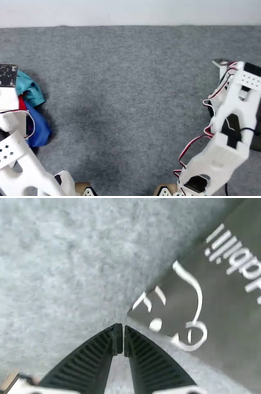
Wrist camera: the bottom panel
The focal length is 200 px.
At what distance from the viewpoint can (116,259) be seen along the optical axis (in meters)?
0.16

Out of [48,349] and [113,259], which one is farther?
[48,349]

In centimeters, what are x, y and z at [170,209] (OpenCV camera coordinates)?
(2.7, -5.9, 13.4)

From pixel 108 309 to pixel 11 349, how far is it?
0.441 ft

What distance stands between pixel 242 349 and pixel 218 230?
115 millimetres

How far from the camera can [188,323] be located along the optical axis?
0.550ft

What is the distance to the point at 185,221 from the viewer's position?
0.14 meters

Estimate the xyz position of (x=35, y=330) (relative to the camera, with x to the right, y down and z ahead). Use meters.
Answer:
(-0.100, 0.037, 0.211)

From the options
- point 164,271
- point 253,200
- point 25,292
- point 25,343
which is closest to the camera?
point 253,200

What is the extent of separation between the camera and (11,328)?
21.3 cm

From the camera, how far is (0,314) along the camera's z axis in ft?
0.67

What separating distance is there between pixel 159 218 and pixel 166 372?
0.10 meters

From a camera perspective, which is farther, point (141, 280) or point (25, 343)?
point (25, 343)

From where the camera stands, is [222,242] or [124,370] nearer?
[222,242]

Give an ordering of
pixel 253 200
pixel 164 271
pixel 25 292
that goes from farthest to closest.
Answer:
pixel 25 292 → pixel 164 271 → pixel 253 200

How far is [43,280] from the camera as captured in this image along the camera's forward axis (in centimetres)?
17.8

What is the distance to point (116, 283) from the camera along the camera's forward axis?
6.70 inches

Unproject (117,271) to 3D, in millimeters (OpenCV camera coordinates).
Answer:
(-10, -20, 163)

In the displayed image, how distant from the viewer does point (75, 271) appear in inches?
6.64

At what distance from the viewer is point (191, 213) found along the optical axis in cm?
13.4

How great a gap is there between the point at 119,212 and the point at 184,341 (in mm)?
120

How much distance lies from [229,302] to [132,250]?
0.292 ft

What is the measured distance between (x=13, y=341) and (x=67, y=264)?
12.3 cm
